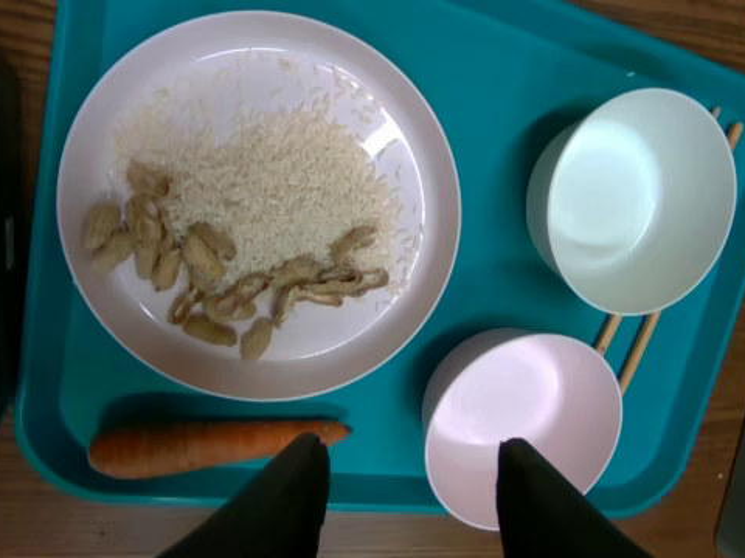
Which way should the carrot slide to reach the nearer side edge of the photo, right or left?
left
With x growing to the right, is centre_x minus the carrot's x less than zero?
no
